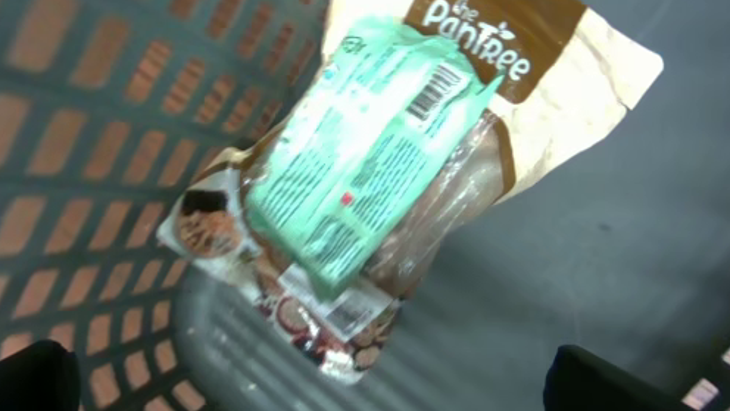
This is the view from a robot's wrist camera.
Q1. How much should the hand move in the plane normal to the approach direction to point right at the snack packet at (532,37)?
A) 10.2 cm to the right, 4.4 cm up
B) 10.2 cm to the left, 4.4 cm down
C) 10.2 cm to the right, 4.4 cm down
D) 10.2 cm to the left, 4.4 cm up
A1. A

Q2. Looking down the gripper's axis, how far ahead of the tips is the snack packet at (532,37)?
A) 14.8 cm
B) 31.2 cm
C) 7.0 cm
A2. A

